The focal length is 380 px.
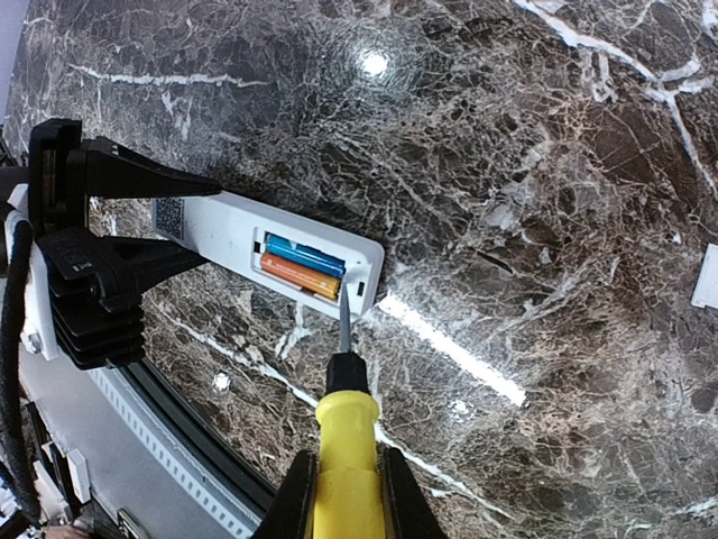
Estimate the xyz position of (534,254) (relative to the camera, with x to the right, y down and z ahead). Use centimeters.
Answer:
(7.8, -0.7, 14.8)

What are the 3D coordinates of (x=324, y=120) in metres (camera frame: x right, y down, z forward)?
(-0.011, -0.072, 0.177)

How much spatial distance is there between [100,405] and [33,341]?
0.367 m

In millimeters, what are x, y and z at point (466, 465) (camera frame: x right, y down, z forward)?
(63, 105, 183)

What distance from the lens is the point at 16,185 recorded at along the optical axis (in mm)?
121

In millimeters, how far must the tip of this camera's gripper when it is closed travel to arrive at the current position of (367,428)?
12

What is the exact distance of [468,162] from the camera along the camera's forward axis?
0.152 m

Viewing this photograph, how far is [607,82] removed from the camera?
0.117 meters

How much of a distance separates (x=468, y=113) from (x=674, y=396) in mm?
161

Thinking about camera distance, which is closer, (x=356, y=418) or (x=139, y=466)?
(x=356, y=418)

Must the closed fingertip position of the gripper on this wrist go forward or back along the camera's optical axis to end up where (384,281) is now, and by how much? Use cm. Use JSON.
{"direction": "forward", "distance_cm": 8.8}

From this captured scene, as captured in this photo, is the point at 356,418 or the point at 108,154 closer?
the point at 356,418

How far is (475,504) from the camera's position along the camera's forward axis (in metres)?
0.185

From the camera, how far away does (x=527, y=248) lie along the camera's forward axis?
0.148 meters

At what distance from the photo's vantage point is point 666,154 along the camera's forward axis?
0.368ft

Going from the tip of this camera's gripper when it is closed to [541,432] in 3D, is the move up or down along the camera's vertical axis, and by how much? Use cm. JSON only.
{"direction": "down", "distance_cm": 2.7}

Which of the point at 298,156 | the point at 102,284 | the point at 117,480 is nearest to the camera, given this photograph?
the point at 102,284

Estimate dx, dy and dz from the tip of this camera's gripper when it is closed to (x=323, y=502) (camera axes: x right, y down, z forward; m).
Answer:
(-0.005, -0.005, -0.025)

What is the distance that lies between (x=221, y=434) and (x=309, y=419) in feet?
0.311

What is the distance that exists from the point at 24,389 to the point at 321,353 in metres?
0.840

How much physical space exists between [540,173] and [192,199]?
0.172 m

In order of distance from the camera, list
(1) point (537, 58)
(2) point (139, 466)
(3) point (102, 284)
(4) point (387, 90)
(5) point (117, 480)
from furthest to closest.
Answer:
(5) point (117, 480)
(2) point (139, 466)
(4) point (387, 90)
(1) point (537, 58)
(3) point (102, 284)

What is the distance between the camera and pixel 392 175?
0.168 m

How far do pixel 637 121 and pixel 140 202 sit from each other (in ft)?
0.999

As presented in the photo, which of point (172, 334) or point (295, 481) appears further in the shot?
point (172, 334)

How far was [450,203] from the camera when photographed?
6.27 inches

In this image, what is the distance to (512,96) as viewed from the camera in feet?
0.448
